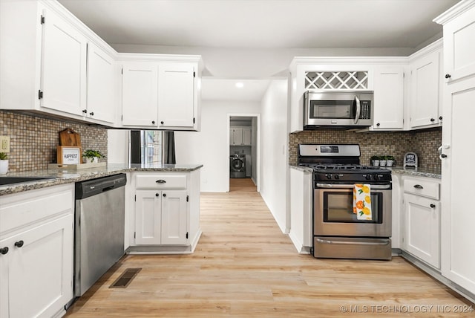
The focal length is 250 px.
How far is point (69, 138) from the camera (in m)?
2.383
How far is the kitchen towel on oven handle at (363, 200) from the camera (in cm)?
243.4
